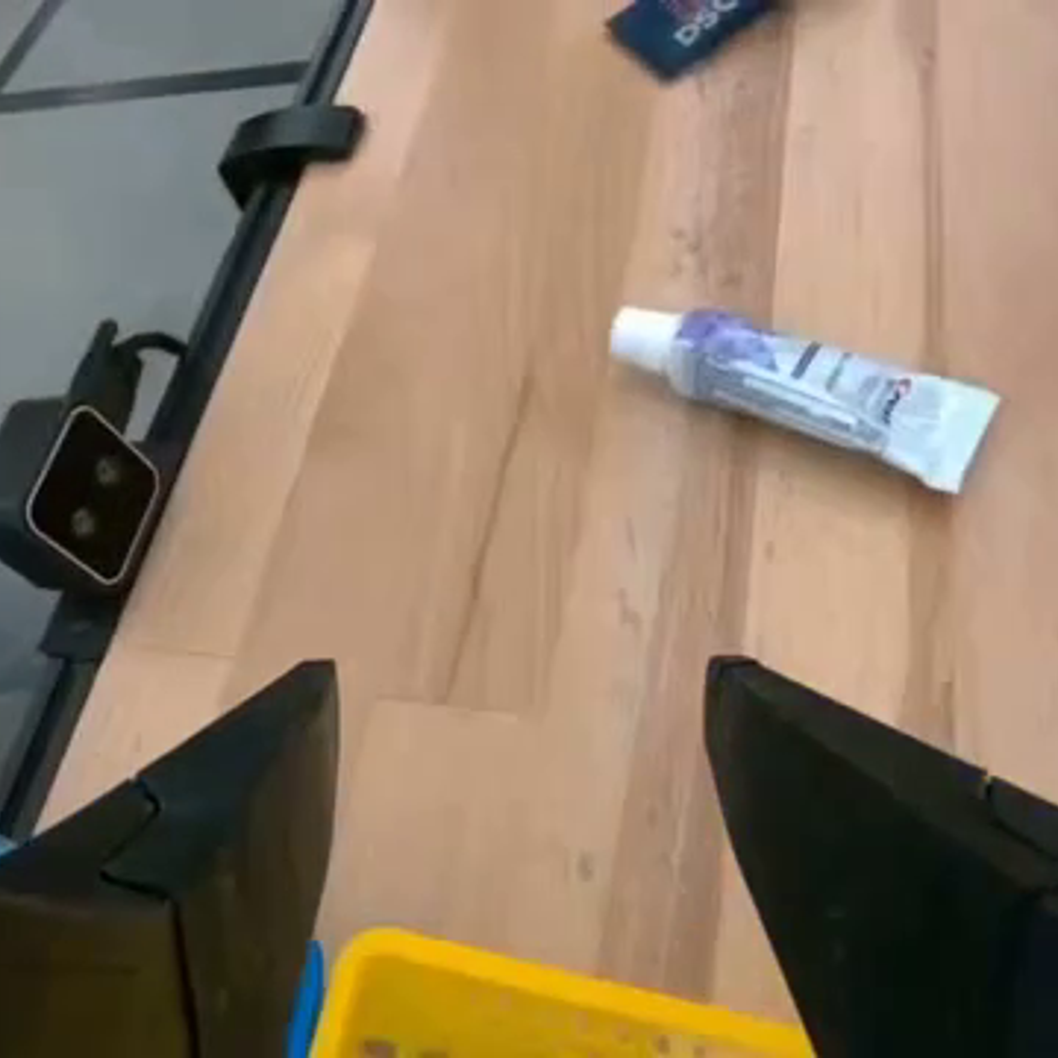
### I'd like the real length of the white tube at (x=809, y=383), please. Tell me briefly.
From one end to the other, the white tube at (x=809, y=383) is roughly 4.0 inches.

